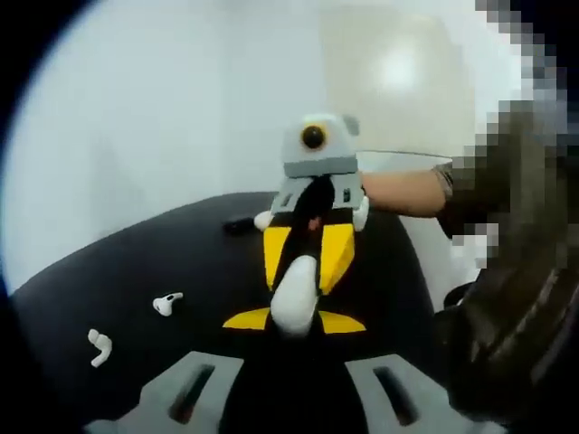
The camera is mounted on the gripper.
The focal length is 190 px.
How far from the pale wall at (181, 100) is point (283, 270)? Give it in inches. Estimated: 31.2 in.
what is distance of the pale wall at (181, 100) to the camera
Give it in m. 0.539 m or so.
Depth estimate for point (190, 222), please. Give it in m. Its depth is about 0.400 m.
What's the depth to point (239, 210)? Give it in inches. Depth: 19.0 in.
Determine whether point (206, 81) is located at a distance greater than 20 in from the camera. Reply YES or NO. YES
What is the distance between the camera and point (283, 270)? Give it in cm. Around 12.2 cm.
